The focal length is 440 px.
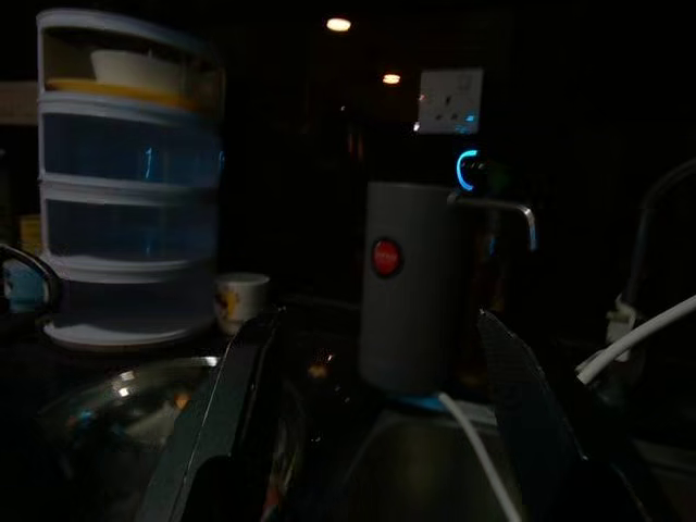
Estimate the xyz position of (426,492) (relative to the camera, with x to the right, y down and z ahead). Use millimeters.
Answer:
(89, 266, 489)

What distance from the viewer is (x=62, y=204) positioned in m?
0.554

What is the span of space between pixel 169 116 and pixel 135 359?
0.309m

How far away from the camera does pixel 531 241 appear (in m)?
0.369

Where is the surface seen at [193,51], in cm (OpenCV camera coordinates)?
(-20.0, -26.3, 56.7)

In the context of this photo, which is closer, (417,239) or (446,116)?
(417,239)

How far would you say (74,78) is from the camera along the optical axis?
1.772 feet

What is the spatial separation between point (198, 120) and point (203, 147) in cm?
4.8

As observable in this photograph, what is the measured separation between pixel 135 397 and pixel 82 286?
295 millimetres

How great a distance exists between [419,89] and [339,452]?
45.7cm

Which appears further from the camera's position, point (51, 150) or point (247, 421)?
point (51, 150)

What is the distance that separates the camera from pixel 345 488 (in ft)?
1.261

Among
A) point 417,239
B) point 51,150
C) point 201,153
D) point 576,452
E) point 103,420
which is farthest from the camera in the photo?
point 201,153

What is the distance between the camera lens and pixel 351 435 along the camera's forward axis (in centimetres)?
43.4

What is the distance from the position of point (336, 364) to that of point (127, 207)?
0.342 metres

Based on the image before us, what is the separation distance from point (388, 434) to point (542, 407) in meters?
0.447

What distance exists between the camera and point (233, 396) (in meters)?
0.075

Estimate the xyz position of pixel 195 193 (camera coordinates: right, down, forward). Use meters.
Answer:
(-0.204, -0.083, 0.588)

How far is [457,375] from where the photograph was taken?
0.548m

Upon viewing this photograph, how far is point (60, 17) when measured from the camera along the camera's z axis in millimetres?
500

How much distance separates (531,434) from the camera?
0.079 meters

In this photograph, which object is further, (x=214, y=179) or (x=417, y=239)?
(x=214, y=179)

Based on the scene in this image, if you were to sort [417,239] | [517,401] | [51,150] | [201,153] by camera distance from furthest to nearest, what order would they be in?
[201,153] > [51,150] > [417,239] > [517,401]
